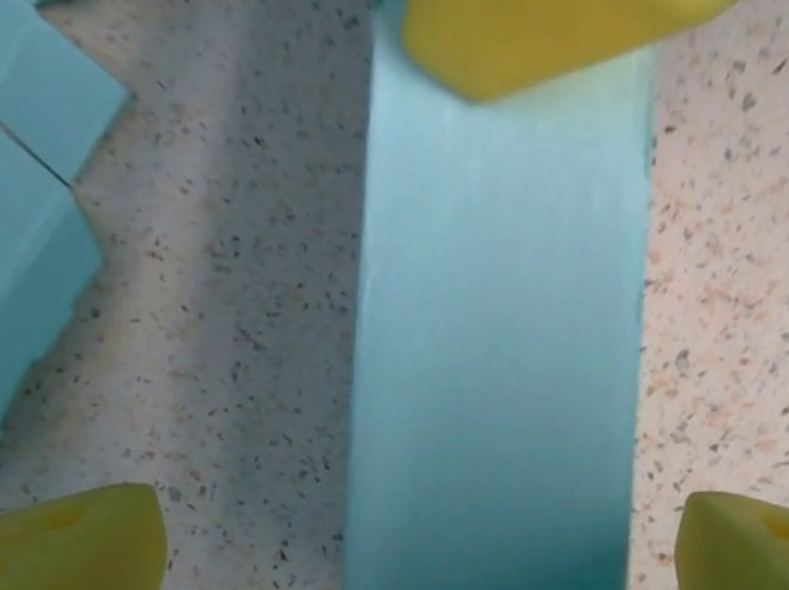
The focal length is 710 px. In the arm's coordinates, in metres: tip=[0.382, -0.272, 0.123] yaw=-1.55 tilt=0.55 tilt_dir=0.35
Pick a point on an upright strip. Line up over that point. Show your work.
Upright strip: pixel (492, 377)
Going straight down, the gripper lands at: (421, 522)
Error right in the image ≈ 0.009 m
Error up in the image ≈ 0.019 m
Image right, in the arm's axes = (cos(yaw), sin(yaw)) = (cos(-1.55), sin(-1.55)) = (0.021, -1.000)
Image up, in the arm's axes = (-sin(yaw), cos(yaw)) = (1.000, 0.021)
Move = error right × image right + error up × image up = 0.009 × (0.021, -1.000) + 0.019 × (1.000, 0.021) = (0.019, -0.009) m
Target = tip + move = (0.382, -0.272) + (0.019, -0.009) = (0.401, -0.281) m
Length of the move = √(0.019² + (-0.009)²) = 0.021 m
Already lined up (within 0.02 m)? 0.021 ≥ 0.02, so no
